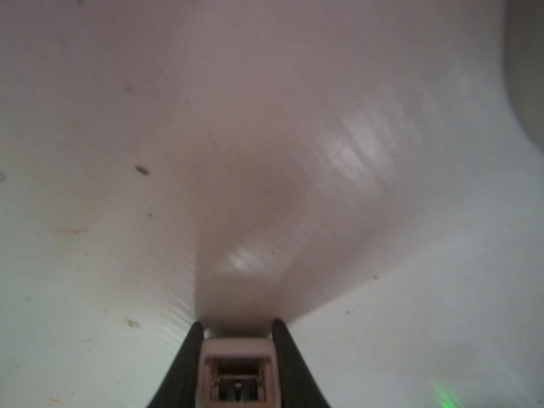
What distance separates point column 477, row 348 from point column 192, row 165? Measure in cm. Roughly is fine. ~14 centimetres.
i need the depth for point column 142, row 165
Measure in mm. ~58 millimetres.
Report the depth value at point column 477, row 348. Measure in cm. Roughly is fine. ~11 centimetres.
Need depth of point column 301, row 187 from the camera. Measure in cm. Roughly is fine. ~7 centimetres.
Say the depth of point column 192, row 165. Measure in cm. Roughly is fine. ~6 centimetres.
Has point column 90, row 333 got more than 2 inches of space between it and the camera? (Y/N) Y.
